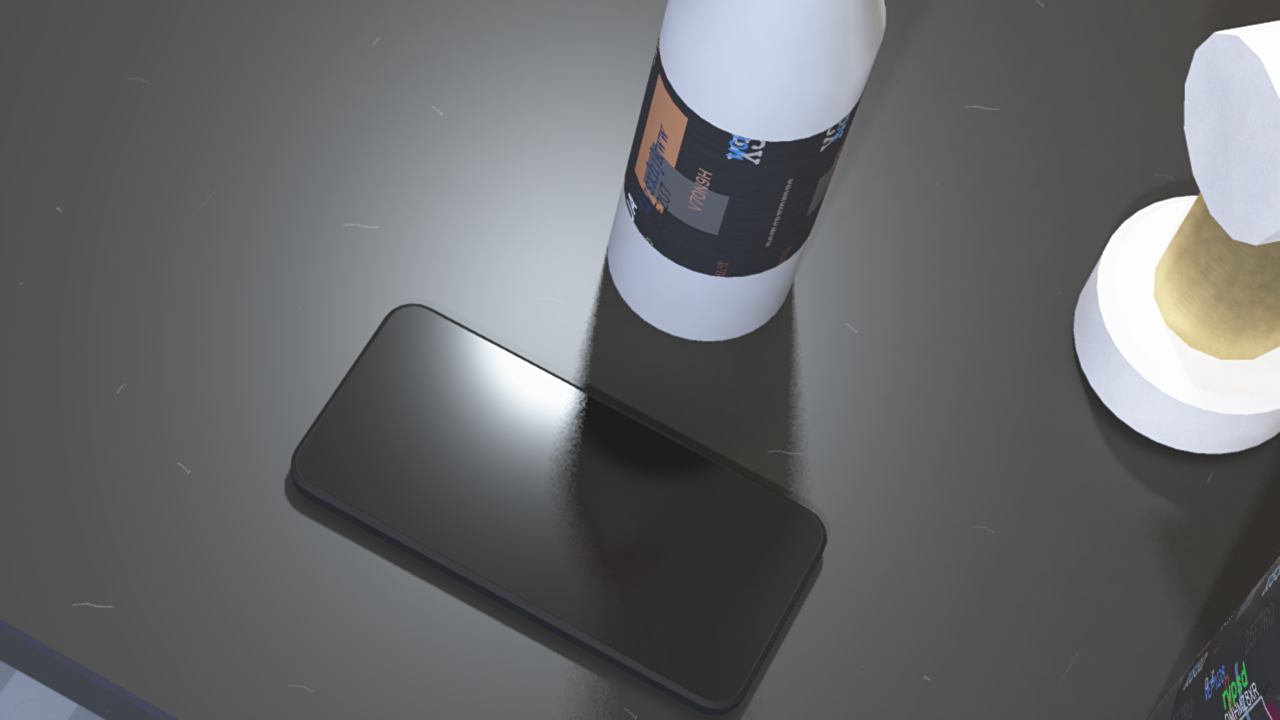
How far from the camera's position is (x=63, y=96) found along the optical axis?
87.1 cm

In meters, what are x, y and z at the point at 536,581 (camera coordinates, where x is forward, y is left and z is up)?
(0.804, 0.030, -0.065)

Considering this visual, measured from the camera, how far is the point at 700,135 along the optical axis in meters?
0.77

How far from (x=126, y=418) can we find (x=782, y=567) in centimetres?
20.1

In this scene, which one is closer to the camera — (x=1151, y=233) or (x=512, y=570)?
(x=512, y=570)

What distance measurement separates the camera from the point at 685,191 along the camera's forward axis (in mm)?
793

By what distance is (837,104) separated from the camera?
75.5cm

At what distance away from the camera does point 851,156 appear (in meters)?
0.90

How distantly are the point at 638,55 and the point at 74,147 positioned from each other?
187 millimetres

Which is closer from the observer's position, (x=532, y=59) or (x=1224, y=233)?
(x=1224, y=233)

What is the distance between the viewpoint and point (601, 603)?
80.4cm

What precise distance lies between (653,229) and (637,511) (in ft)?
0.28

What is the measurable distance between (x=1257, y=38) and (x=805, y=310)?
185mm

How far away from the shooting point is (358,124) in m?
0.88

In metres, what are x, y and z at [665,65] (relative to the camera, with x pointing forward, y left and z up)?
(0.765, -0.007, 0.082)

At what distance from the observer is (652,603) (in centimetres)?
80.6

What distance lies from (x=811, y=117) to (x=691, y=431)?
131 mm

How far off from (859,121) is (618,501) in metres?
0.17

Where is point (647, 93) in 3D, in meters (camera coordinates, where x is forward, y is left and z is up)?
(0.791, -0.002, 0.077)

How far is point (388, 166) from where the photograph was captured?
2.871ft
